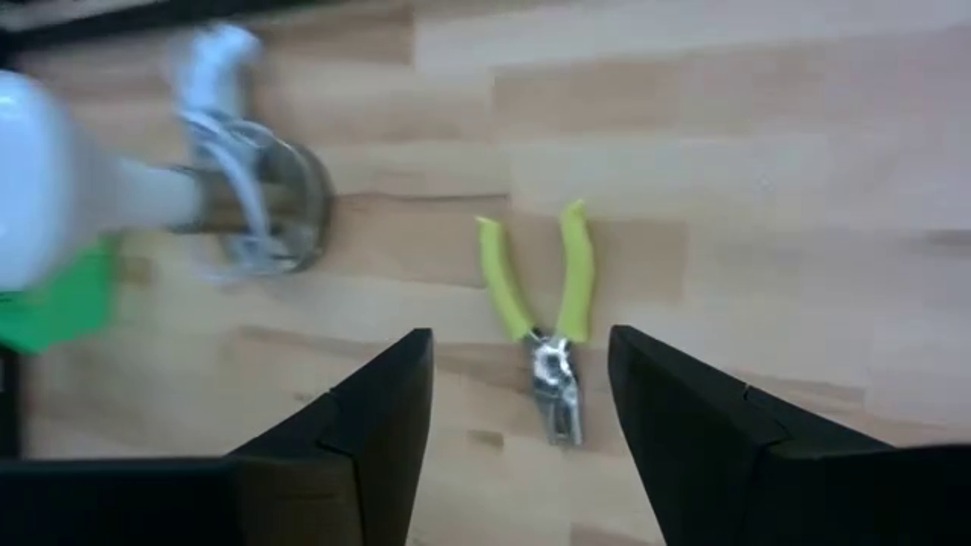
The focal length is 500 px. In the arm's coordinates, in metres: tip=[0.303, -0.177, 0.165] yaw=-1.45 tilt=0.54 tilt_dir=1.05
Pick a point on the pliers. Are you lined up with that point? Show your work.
Pliers: pixel (553, 364)
Going straight down, the gripper lands at: (642, 297)
Gap right in the image ≈ -0.048 m
Gap up in the image ≈ -0.040 m
Image right, in the arm's axes = (cos(yaw), sin(yaw)) = (cos(-1.45), sin(-1.45)) = (0.121, -0.993)
Image up, in the arm's axes = (-sin(yaw), cos(yaw)) = (0.993, 0.121)
Move = gap right × image right + gap up × image up = -0.048 × (0.121, -0.993) + (-0.040) × (0.993, 0.121) = (-0.046, 0.043) m
New position = tip + move = (0.303, -0.177) + (-0.046, 0.043) = (0.257, -0.134) m
Length of the move = √((-0.046)² + 0.043²) = 0.063 m
Lined up (within 0.02 m)? 0.063 ≥ 0.02, so no
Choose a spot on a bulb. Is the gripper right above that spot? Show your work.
Bulb: pixel (62, 173)
Going straight down, the gripper lands at: (642, 297)
Gap right in the image ≈ -0.204 m
Gap up in the image ≈ 0.055 m
Image right, in the arm's axes = (cos(yaw), sin(yaw)) = (cos(-1.45), sin(-1.45)) = (0.121, -0.993)
Image up, in the arm's axes = (-sin(yaw), cos(yaw)) = (0.993, 0.121)
Move = gap right × image right + gap up × image up = -0.204 × (0.121, -0.993) + 0.055 × (0.993, 0.121) = (0.030, 0.209) m
New position = tip + move = (0.303, -0.177) + (0.030, 0.209) = (0.333, 0.032) m
Length of the move = √(0.030² + 0.209²) = 0.211 m
Lined up (within 0.02 m)? 0.211 ≥ 0.02, so no
